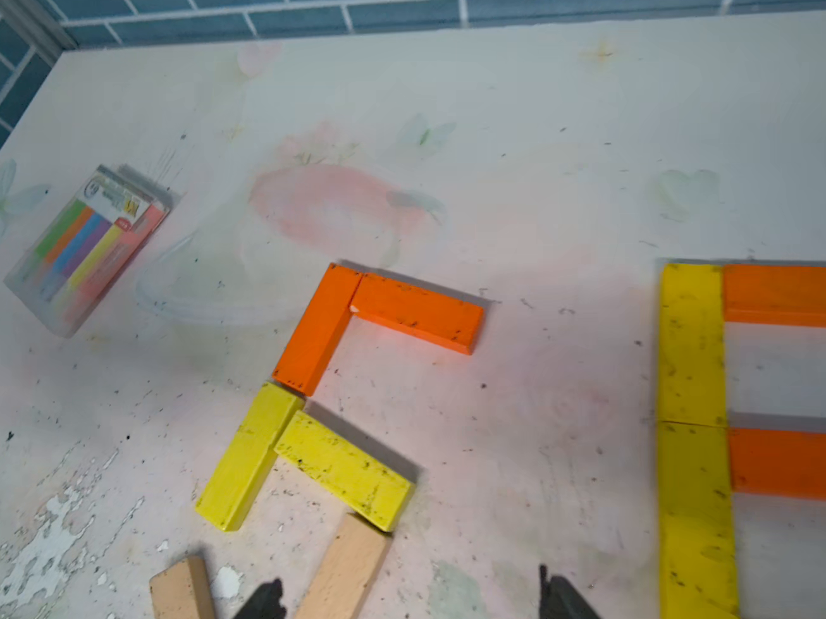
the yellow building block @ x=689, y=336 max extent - 0.088 m
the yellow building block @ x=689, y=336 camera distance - 0.237 m
